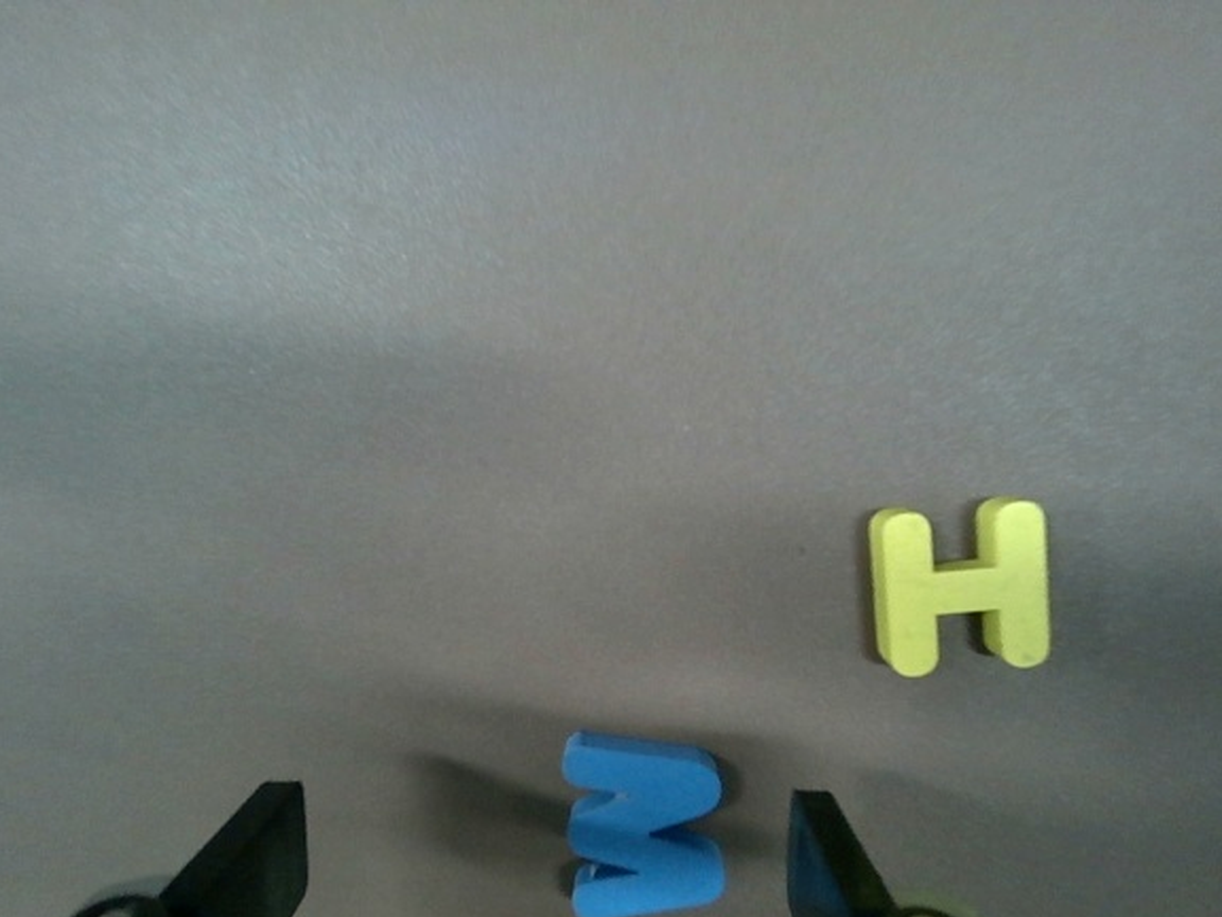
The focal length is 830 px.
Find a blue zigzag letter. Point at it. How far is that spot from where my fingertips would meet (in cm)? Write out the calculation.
Where the fingertips would meet: at (549, 829), depth ≈ 16.4 cm
Blue zigzag letter: at (648, 864), depth ≈ 16.7 cm
Ahead = object depth − fingertip depth = 16.7 − 16.4 = 0.3 cm
Right of the fingertips ≈ 2.0 cm
Down from the fingertips ≈ 0.8 cm
Straight-line distance = √(ahead² + right² + down²) = √(0.3² + 2.0² + 0.8²) = 2.2 cm
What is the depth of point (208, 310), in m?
0.164
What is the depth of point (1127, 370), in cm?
15.1
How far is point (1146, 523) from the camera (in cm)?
15.4
